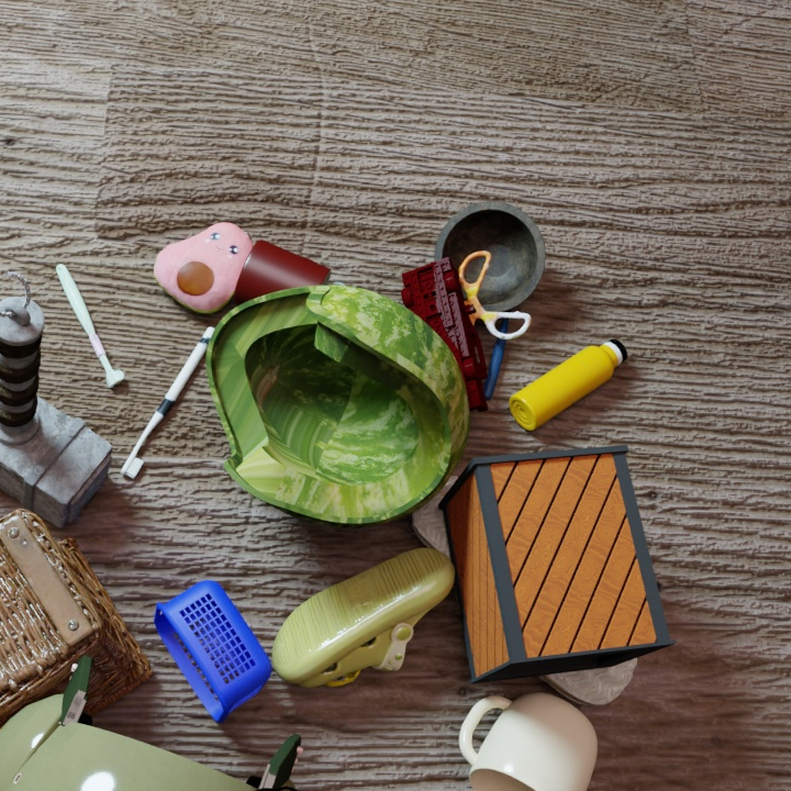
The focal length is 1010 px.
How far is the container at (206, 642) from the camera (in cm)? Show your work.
Opposite edges: (179, 594), (247, 701)
True size parallel to the image plane ≈ 11.4 cm
Apparent size = √((247 - 179)² + (701 - 594)²) = 127 px
Depth = focal length · true size / apparent size = 1010 · 11.4 / 127 = 90.7 cm
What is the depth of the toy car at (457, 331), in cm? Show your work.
Opposite edges: (423, 265), (472, 409)
True size parallel to the image plane ≈ 16.1 cm
Apparent size = √((472 - 423)² + (409 - 265)²) = 152 px
Depth = focal length · true size / apparent size = 1010 · 16.1 / 152 = 107.0 cm
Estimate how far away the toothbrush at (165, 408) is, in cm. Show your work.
Opposite edges: (210, 327), (125, 479)
True size parallel to the image plane ≈ 18.0 cm
Apparent size = √((210 - 125)² + (479 - 327)²) = 174 px
Depth = focal length · true size / apparent size = 1010 · 18.0 / 174 = 104.5 cm
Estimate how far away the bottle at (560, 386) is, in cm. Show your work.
Opposite edges: (514, 419), (624, 347)
True size parallel to the image plane ≈ 14.3 cm
Apparent size = √((624 - 514)² + (419 - 347)²) = 131 px
Depth = focal length · true size / apparent size = 1010 · 14.3 / 131 = 110.3 cm
